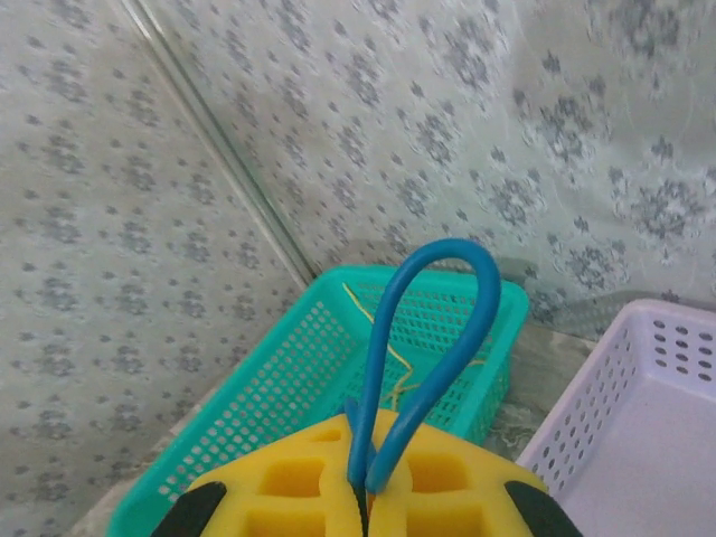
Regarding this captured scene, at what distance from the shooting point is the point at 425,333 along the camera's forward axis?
482mm

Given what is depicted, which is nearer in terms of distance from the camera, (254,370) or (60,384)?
(254,370)

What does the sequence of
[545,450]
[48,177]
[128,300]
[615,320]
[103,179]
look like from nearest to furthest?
1. [545,450]
2. [615,320]
3. [48,177]
4. [103,179]
5. [128,300]

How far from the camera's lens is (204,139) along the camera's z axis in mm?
634

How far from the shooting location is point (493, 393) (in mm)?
377

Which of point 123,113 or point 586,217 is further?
point 123,113

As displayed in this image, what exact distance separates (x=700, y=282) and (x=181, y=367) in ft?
2.12

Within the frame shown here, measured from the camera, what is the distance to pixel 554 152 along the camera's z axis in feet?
1.05

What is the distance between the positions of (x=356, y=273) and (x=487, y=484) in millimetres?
447

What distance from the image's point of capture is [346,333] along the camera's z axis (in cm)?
54.3

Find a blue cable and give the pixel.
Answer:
[446,248]

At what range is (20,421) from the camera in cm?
54.2

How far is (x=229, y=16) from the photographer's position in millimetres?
461

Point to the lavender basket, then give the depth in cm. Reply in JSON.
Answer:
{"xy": [603, 403], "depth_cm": 33.8}

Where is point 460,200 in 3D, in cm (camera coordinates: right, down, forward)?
(9.7, -6.6, 42.2)

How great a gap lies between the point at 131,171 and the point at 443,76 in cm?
44.2

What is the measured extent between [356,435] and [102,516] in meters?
0.63

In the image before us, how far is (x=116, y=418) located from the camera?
617 millimetres

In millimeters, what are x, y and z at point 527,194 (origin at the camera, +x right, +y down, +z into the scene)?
(140, -62, 363)
